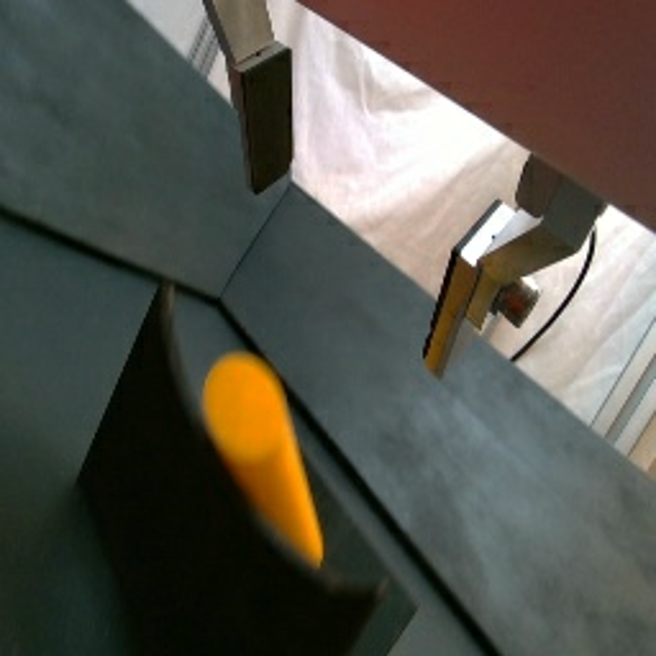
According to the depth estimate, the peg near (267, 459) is 123 millimetres from the camera.
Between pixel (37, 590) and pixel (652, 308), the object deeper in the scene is pixel (652, 308).
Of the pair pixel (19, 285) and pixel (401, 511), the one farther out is pixel (401, 511).
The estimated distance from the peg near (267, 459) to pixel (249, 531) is 17 millimetres.
